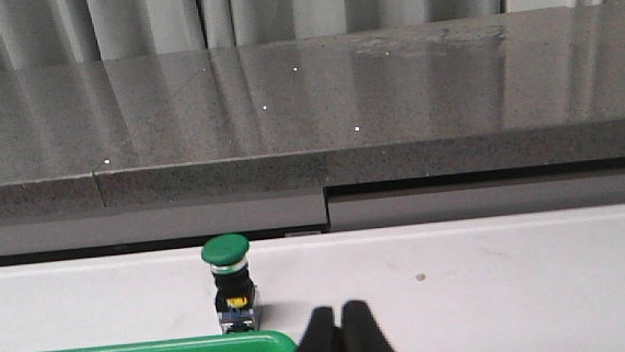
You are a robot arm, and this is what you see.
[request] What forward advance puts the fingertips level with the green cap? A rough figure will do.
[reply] Looks like 28 cm.
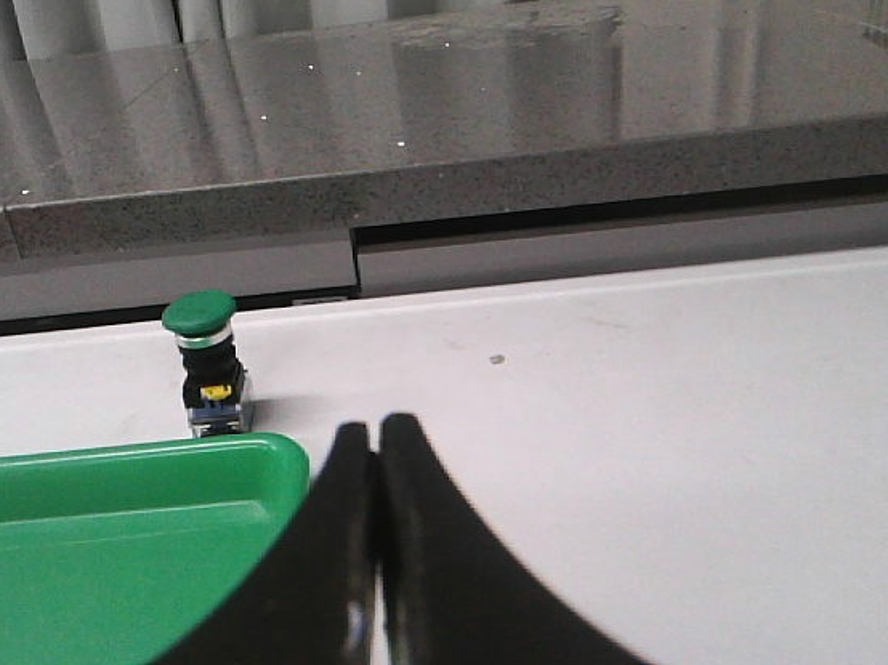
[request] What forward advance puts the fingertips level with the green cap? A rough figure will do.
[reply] Looks like 27 cm.
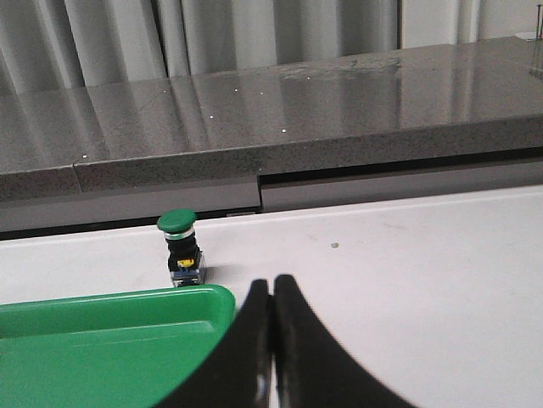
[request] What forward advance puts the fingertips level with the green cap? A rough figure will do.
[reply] Looks like 27 cm.
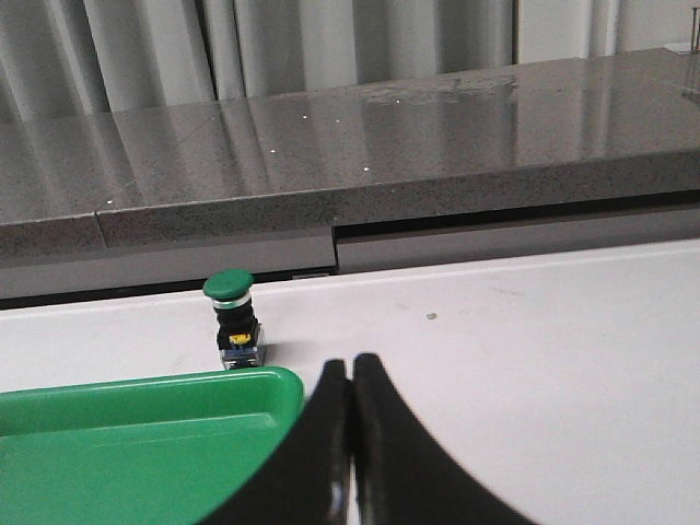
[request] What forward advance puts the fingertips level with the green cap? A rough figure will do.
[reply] Looks like 27 cm.
